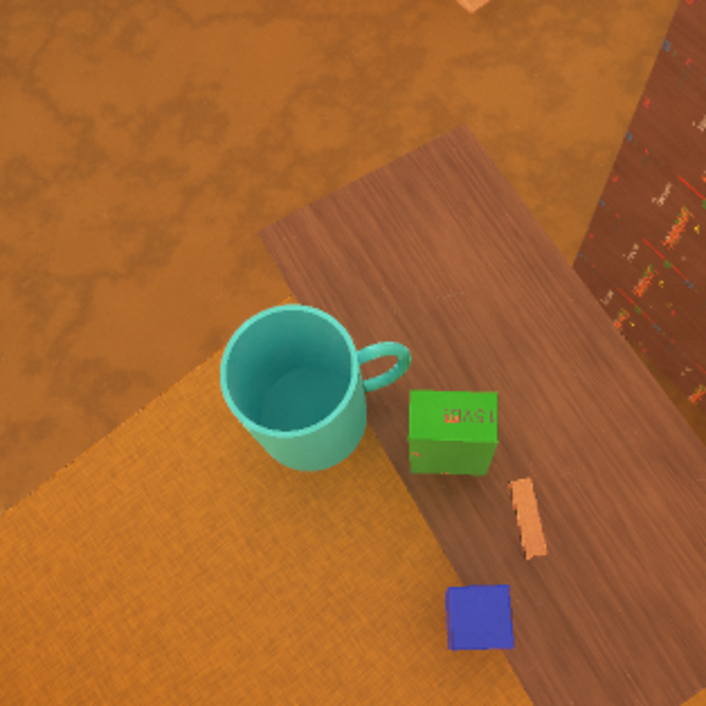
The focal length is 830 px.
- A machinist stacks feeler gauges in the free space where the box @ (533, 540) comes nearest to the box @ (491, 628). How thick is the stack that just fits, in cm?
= 3
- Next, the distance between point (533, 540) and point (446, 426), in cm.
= 15
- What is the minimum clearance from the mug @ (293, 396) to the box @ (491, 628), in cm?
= 13
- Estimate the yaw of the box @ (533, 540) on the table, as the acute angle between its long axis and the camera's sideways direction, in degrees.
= 82
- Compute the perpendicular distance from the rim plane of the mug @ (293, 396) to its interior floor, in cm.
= 13
